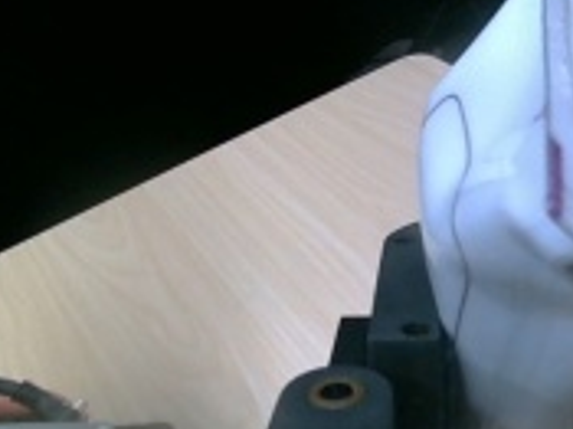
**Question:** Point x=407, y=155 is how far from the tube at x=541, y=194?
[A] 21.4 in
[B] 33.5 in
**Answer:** A

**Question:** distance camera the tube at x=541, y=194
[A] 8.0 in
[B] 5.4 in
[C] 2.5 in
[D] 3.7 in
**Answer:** C

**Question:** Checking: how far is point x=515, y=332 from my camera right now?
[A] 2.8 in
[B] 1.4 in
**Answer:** A

